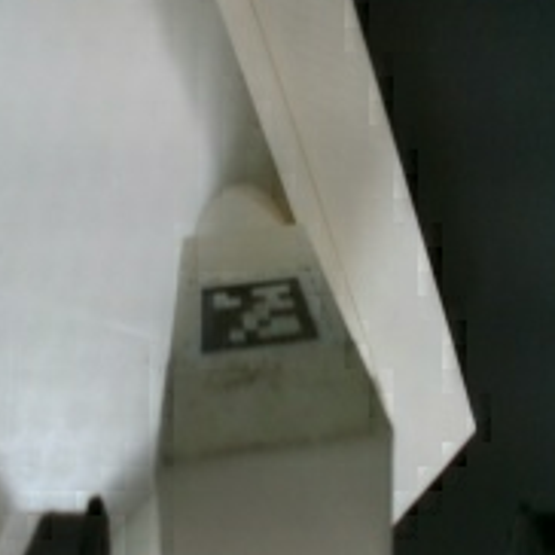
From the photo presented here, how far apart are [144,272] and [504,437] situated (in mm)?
127

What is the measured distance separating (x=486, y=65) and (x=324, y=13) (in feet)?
0.21

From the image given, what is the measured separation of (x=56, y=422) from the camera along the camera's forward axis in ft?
0.48

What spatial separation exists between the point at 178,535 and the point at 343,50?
0.247ft

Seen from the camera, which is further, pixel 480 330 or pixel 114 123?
pixel 480 330

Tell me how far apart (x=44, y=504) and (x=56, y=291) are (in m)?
0.04

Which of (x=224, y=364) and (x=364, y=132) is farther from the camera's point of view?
(x=364, y=132)

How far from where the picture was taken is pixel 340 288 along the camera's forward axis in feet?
0.40

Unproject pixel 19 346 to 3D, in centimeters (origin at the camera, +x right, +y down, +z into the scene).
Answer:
(-7.5, 1.1, 14.1)

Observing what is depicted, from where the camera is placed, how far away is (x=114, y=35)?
0.13 meters

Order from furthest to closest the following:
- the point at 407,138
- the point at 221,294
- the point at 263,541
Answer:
the point at 407,138 → the point at 221,294 → the point at 263,541

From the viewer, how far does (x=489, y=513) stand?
174mm

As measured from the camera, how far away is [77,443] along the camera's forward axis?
14.8 centimetres

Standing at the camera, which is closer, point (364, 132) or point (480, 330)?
point (364, 132)

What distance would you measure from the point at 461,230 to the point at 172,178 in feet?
0.30

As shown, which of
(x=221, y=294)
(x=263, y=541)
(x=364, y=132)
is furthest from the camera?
(x=364, y=132)

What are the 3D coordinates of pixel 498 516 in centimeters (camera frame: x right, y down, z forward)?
(8.0, 4.9, 17.5)

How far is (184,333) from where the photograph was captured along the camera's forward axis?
8.6cm

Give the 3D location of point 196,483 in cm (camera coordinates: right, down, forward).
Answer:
(-1.1, 1.5, 6.3)

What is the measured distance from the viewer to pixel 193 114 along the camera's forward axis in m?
0.14

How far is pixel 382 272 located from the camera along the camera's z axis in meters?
0.12

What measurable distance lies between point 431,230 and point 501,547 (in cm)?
7.7

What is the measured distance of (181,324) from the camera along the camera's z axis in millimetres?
88
